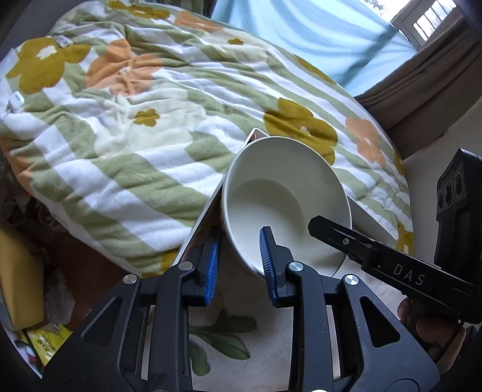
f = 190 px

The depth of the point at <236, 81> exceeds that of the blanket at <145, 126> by 0.144 m.
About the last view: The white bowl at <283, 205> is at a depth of 0.160 m.
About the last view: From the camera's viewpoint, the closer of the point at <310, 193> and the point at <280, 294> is the point at <280, 294>.
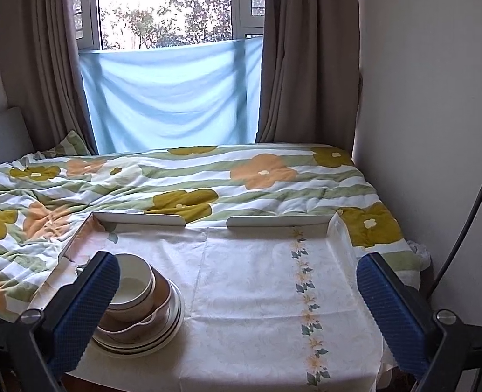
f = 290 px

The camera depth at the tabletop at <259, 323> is 0.463 m.
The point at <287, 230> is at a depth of 0.670 m.
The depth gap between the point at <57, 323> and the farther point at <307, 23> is 1.216 m.
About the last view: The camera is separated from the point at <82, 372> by 0.373 m.
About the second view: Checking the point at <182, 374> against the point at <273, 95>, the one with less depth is the point at <182, 374>.
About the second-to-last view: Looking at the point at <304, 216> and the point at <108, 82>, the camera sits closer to the point at <304, 216>.
